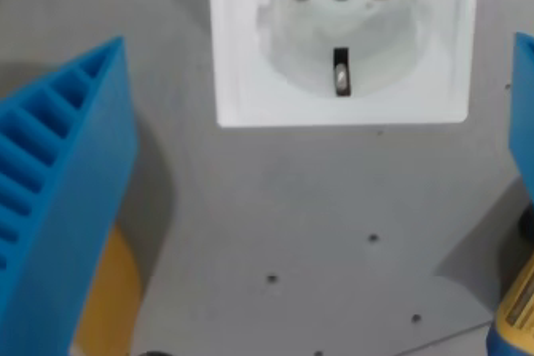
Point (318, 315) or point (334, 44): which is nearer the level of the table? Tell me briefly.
Point (318, 315) is lower.
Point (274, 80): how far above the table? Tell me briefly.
It's 0.051 m up.
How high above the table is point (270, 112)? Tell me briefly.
It's 0.050 m up.
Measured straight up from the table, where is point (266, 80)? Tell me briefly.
It's 0.051 m up.
